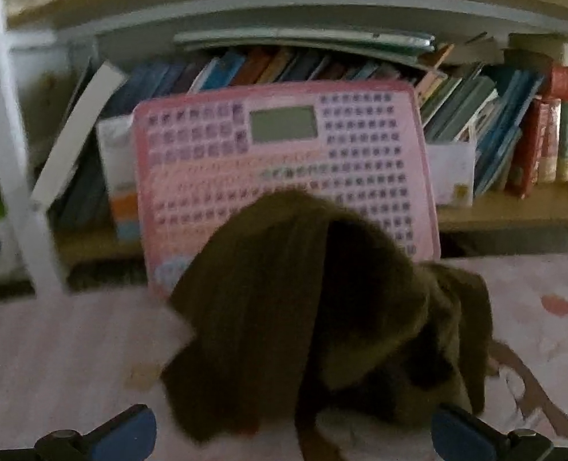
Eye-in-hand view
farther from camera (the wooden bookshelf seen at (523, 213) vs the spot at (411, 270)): The wooden bookshelf seen at (523, 213)
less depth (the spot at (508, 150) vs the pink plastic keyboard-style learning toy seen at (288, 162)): The pink plastic keyboard-style learning toy seen at (288, 162)
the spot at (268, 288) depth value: 0.209 m
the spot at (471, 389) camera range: 0.257 m
